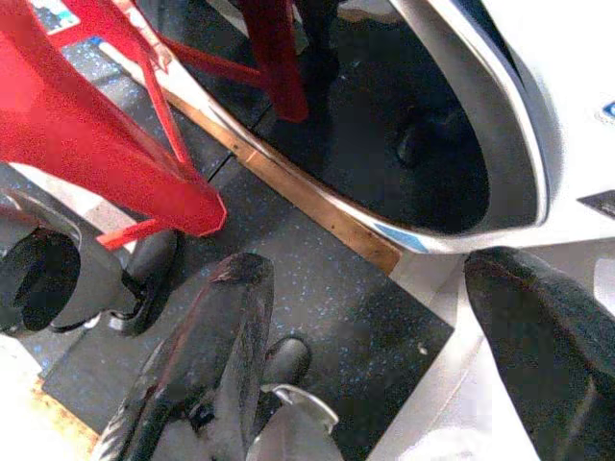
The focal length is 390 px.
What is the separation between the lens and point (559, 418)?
0.218ft

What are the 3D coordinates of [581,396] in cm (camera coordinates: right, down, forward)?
(4.3, 2.6, 6.0)

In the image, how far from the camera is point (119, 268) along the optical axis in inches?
18.88

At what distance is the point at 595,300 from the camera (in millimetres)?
68

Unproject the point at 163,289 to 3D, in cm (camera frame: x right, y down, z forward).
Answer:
(-24.4, 10.5, 65.8)

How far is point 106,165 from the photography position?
372 mm

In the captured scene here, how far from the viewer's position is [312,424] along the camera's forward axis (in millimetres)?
278

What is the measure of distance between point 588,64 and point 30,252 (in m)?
0.380

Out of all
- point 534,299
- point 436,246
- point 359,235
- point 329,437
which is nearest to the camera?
point 534,299

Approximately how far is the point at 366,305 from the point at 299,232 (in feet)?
0.553

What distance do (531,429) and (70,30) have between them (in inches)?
28.99

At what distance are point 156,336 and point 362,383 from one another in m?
0.353

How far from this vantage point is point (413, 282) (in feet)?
2.771

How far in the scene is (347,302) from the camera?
65.8 centimetres

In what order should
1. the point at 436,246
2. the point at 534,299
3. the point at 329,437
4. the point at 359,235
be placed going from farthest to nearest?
the point at 359,235 > the point at 436,246 > the point at 329,437 > the point at 534,299

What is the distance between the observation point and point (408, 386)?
646 millimetres

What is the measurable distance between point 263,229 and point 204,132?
21.0 cm

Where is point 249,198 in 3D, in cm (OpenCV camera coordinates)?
(-10.2, -5.1, 67.8)

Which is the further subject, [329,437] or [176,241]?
[176,241]

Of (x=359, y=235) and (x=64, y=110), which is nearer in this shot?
(x=64, y=110)

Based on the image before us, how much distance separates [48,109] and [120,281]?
290 mm

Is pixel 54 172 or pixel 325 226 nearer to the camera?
pixel 54 172

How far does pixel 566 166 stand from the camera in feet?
0.769
